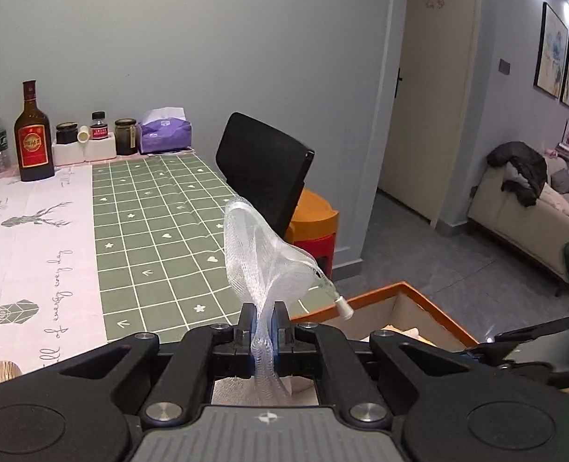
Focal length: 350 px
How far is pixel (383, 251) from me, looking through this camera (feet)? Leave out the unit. 6.8
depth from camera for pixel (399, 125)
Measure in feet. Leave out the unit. 8.8
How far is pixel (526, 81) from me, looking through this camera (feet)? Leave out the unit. 6.8
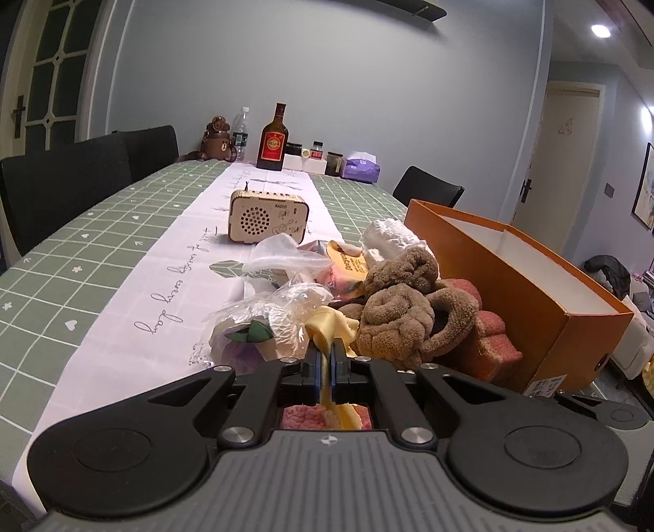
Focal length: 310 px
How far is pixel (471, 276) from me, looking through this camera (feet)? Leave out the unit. 1.0
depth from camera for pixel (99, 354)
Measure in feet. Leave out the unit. 0.6
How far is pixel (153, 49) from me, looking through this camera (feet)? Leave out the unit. 2.9
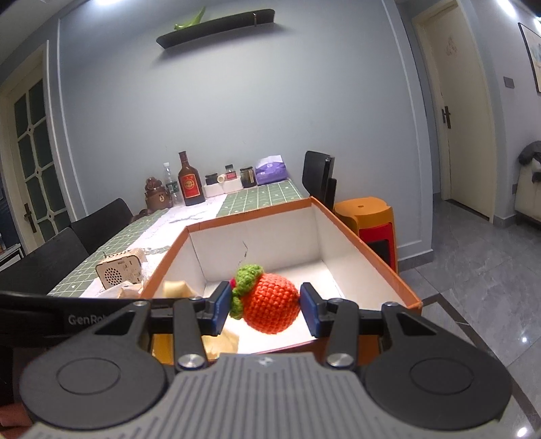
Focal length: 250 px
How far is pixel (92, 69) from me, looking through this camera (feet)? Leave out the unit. 3.3
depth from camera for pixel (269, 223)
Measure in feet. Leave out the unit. 1.4
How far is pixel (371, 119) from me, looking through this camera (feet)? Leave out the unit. 4.0
